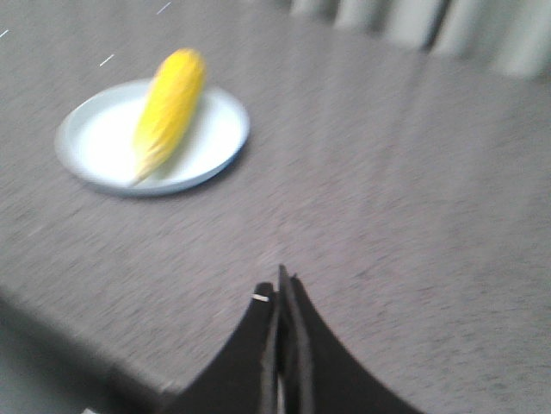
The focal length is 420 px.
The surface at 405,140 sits 50.9 cm from the camera.
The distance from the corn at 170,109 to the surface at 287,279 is 35.5 cm.
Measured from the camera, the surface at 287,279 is 10.4 cm away.
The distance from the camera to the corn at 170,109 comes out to 42.5 cm.
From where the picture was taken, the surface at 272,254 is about 36.2 cm away.
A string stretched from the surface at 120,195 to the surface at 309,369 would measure 36.1 cm.
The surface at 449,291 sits 34.9 cm from the camera.
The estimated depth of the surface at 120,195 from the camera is 39.9 cm.
